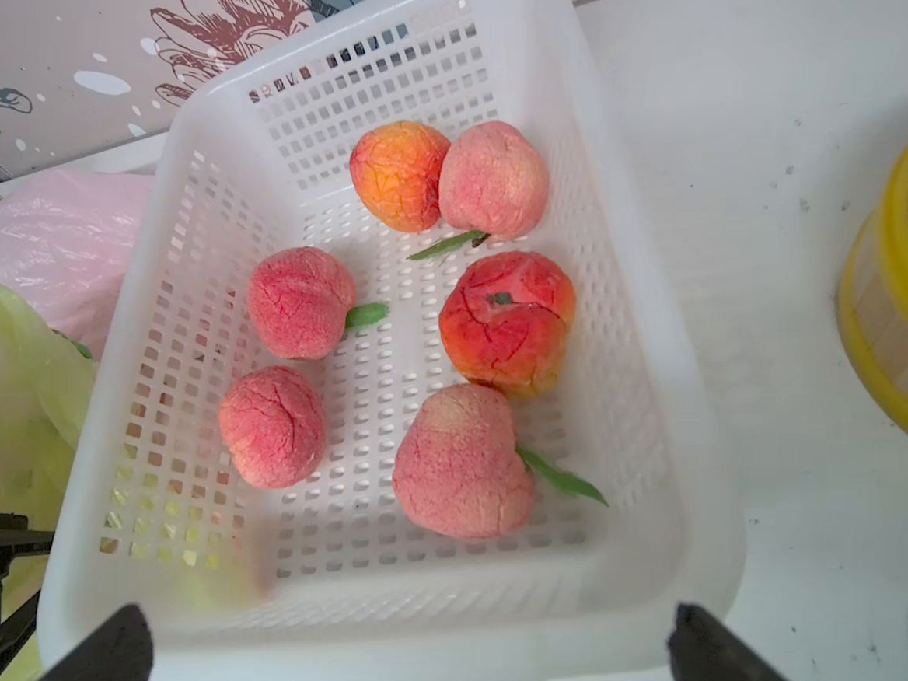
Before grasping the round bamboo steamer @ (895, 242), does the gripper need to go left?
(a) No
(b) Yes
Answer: (a) No
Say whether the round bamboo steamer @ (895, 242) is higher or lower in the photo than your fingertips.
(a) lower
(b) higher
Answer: (b) higher
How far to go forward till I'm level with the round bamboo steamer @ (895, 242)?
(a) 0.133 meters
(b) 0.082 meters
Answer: (a) 0.133 meters
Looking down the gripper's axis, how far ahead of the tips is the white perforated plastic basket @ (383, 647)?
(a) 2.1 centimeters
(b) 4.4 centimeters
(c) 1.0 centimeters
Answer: (b) 4.4 centimeters
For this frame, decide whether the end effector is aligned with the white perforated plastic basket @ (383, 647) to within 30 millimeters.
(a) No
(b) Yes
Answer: (a) No
